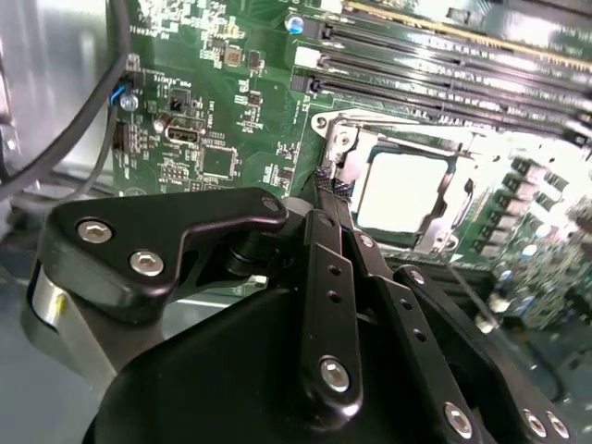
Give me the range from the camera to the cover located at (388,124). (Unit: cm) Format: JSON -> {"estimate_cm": 17.5}
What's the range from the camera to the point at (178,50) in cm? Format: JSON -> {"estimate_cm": 15.5}
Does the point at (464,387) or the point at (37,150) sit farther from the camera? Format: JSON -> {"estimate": "point at (37,150)"}
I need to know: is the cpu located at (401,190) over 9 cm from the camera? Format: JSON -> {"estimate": true}
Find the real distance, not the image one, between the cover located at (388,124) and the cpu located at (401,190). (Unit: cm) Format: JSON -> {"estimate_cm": 3.4}
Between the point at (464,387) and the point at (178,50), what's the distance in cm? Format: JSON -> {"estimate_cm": 16.1}
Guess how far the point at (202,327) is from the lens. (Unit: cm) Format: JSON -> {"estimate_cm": 6.9}
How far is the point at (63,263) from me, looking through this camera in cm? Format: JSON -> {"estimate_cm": 6.7}
